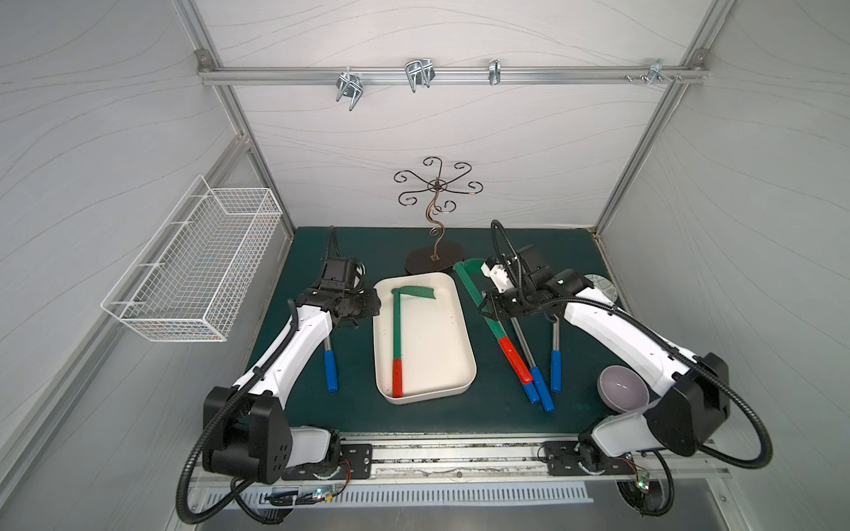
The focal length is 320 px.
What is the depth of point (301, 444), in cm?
54.8
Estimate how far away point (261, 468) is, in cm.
41.5
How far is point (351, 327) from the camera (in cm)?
72.6
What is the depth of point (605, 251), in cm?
124.8
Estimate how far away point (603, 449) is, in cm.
63.8
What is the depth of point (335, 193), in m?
1.137
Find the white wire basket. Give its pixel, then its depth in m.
(221, 237), 0.777 m
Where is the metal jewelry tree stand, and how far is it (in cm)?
(436, 184), 90.9 cm
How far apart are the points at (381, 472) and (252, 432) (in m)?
0.442
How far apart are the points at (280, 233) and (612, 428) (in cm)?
118.9
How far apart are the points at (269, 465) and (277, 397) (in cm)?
8.5
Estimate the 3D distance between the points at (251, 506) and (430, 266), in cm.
77.3
